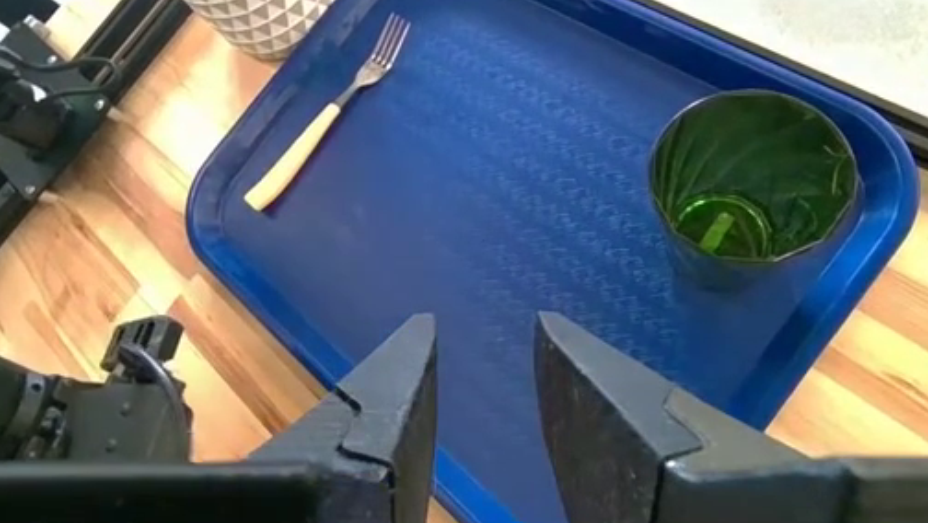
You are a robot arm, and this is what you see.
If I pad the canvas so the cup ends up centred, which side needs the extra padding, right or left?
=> right
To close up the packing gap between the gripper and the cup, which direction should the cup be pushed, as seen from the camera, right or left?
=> left
